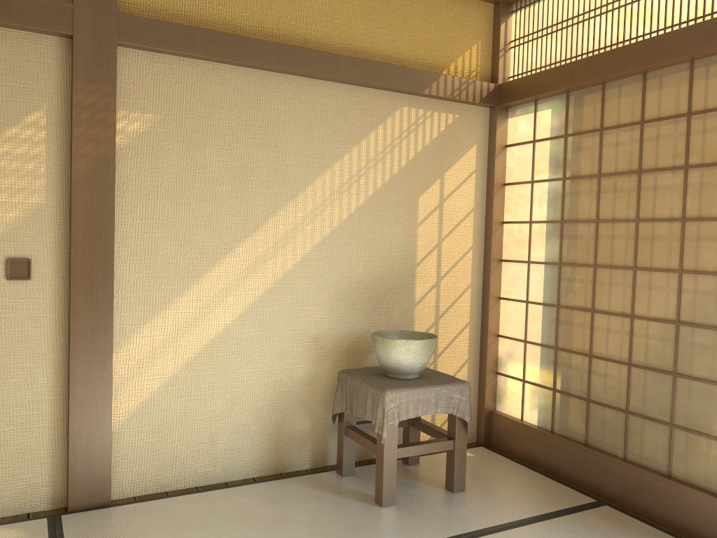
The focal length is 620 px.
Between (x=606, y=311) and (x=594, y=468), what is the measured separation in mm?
859

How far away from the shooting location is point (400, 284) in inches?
151

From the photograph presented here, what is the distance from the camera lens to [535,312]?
3831 millimetres

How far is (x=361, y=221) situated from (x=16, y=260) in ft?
5.93

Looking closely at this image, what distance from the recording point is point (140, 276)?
3103 millimetres

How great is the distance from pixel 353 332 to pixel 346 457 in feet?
2.33

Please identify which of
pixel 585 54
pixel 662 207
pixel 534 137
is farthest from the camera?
pixel 534 137

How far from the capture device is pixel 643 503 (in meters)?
3.11

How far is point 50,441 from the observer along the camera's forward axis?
116 inches

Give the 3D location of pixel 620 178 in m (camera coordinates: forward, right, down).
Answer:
(3.30, 1.39, -0.48)

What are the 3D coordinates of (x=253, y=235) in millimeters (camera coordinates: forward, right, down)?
(3369, -568, -184)

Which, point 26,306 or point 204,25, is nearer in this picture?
point 26,306

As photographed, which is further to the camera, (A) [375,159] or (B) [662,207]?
(A) [375,159]

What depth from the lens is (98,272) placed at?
2.94 metres

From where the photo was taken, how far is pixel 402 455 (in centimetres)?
314

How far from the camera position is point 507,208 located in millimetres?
4065

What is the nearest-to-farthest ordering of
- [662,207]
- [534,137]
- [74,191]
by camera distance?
[74,191] → [662,207] → [534,137]

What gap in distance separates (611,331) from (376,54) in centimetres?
206

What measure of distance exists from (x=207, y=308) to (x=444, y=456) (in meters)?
1.74

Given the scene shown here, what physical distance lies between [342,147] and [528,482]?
2.17 m

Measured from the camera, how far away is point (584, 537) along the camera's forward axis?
2833mm

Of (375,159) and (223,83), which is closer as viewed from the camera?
(223,83)

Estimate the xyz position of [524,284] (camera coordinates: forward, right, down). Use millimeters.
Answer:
(3920, 1050, 99)
